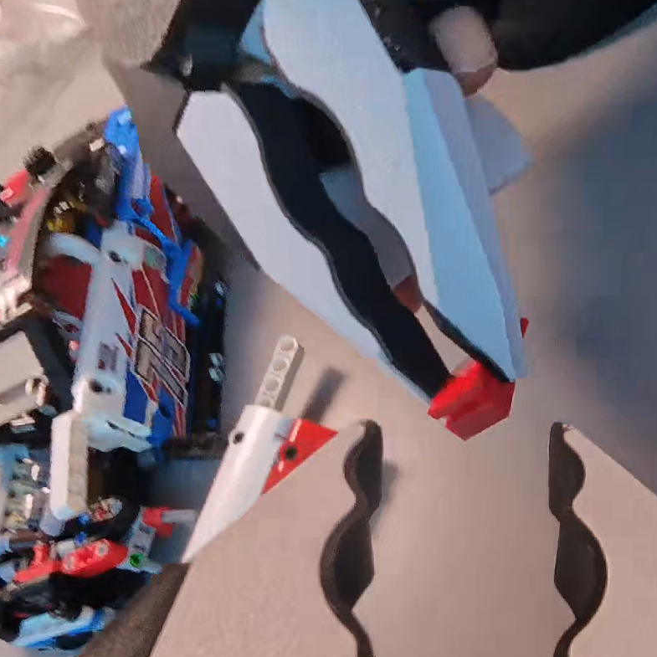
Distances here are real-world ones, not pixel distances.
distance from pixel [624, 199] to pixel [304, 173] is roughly eleven centimetres
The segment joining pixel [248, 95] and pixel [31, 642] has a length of twenty-one centimetres.
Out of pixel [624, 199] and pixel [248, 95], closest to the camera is pixel [248, 95].
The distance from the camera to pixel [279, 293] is thirty-one centimetres.
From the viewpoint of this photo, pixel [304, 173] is nineteen centimetres away.
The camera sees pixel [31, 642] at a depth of twenty-six centimetres.
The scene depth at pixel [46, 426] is twenty-seven centimetres.
